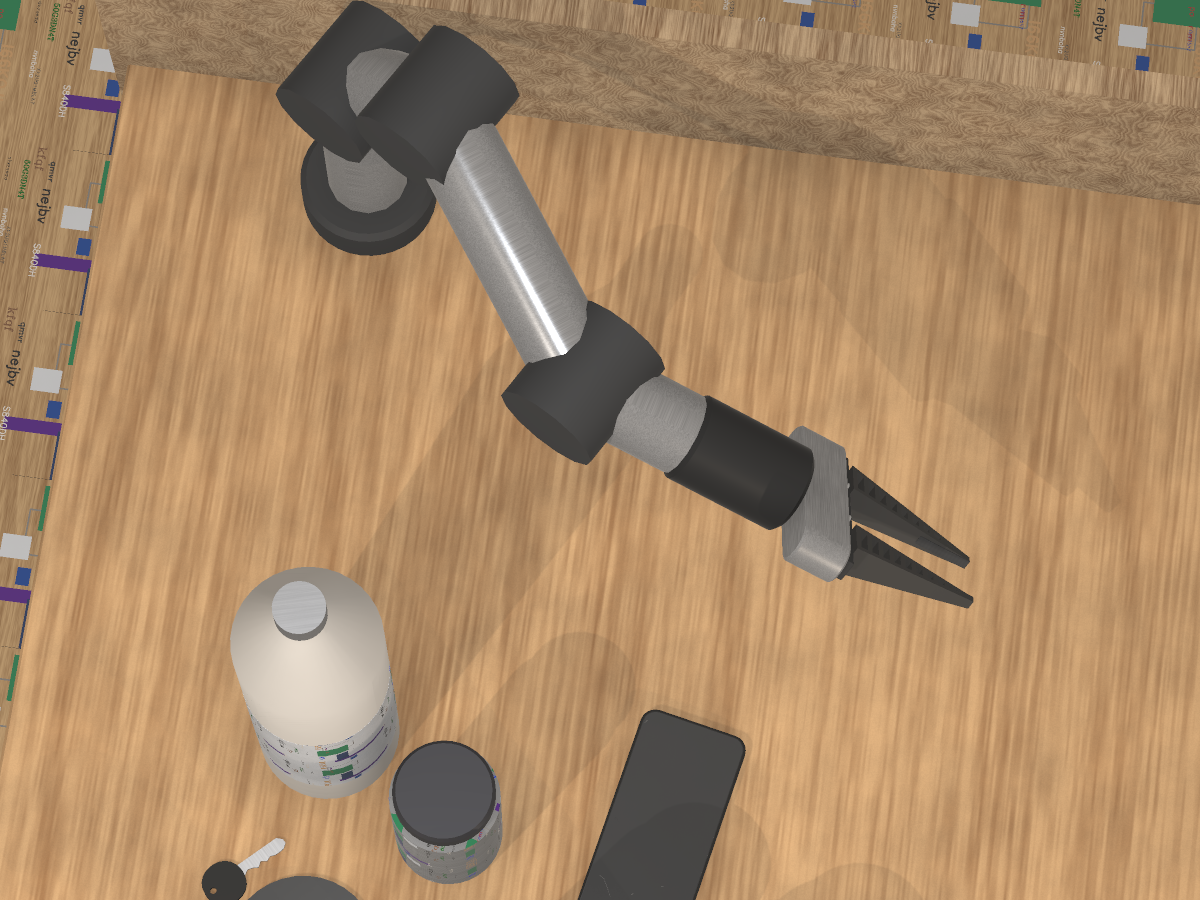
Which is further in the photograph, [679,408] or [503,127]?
[503,127]

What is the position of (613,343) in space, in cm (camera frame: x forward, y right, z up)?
(227.2, 0.8, 6.2)

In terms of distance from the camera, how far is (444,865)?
2347mm

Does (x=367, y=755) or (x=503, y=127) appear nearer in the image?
(x=367, y=755)

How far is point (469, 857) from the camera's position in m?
2.340

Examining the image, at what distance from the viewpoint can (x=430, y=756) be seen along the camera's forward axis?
7.558ft

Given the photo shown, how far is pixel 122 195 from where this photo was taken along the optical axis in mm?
2540

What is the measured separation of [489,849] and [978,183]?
1.820 ft

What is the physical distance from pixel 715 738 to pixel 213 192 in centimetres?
48.8

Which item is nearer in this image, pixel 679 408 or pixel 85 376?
pixel 679 408

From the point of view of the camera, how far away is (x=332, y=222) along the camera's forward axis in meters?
2.499

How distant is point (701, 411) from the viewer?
2.300 meters

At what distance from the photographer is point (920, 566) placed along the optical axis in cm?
234.3

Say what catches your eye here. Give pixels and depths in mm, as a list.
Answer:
- jar (446,812): 2294 mm
- bottle (317,681): 2185 mm

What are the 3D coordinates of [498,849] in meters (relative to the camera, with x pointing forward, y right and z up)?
(2.410, -0.063, -0.247)

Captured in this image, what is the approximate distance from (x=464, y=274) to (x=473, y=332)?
1.58 inches

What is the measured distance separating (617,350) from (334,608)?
237 mm

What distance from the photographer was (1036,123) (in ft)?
8.044
